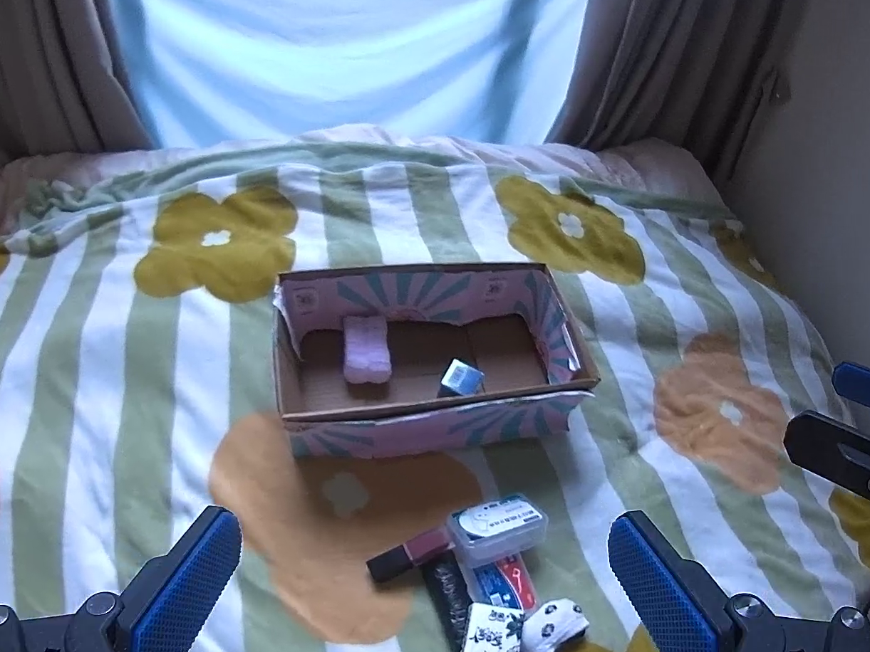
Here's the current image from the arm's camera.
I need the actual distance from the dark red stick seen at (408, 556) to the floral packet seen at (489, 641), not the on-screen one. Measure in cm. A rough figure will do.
11 cm

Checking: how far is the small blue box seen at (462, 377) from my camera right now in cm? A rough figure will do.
49 cm

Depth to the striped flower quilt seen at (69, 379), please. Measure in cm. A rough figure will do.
41 cm

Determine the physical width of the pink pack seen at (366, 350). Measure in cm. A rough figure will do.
5 cm

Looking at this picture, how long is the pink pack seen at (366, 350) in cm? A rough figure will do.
8 cm

